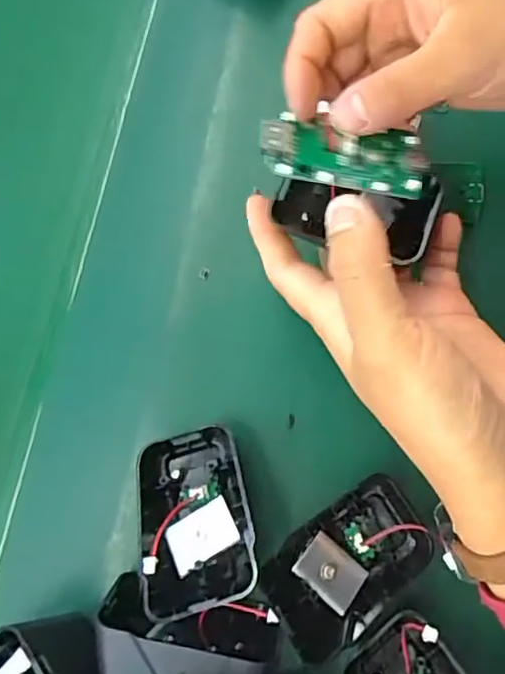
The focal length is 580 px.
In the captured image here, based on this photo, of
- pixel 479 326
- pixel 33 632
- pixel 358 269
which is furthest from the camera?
pixel 33 632

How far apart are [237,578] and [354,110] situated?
20.4 cm

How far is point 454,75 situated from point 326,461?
0.199 metres

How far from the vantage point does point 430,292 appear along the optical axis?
246 mm

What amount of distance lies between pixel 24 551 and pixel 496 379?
0.752 ft

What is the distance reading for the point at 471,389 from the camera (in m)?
0.187

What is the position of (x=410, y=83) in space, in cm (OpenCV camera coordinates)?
(5.8, -9.3, 19.6)

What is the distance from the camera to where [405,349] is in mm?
183

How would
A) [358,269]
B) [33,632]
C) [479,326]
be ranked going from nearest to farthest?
[358,269] < [479,326] < [33,632]

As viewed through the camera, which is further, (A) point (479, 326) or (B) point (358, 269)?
(A) point (479, 326)

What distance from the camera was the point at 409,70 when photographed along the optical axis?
0.642 ft

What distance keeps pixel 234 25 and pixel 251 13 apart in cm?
1.8

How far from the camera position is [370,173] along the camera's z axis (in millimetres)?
216

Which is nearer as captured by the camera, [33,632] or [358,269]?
[358,269]

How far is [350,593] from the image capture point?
264 millimetres

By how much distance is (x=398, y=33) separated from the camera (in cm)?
21.2

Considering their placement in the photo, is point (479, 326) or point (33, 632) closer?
point (479, 326)

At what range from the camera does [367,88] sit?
206 millimetres

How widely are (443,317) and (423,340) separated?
0.054m

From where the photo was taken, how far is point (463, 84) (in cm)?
19.3

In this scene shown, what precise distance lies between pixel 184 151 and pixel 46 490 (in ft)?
0.676

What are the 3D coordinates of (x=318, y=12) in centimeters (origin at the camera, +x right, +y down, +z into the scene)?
(2.5, -12.5, 20.7)

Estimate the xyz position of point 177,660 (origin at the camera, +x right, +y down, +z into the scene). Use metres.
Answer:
(-0.024, 0.115, 0.241)
